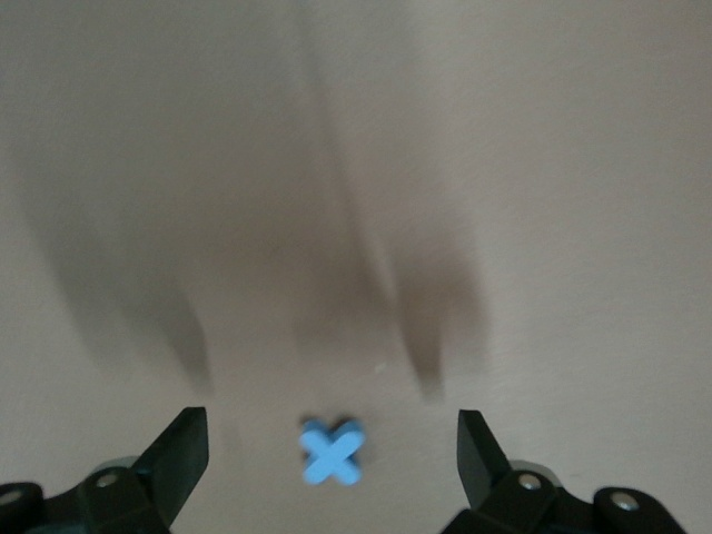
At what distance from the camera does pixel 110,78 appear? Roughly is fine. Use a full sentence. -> Relative to the camera, pixel 110,78 sits at a depth of 6 in.
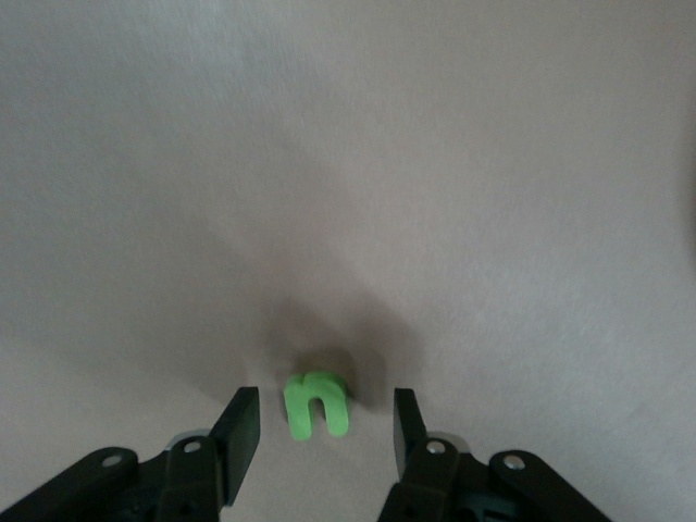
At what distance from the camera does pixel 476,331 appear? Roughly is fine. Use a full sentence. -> Relative to the camera, pixel 476,331 sits at a depth of 6 in.
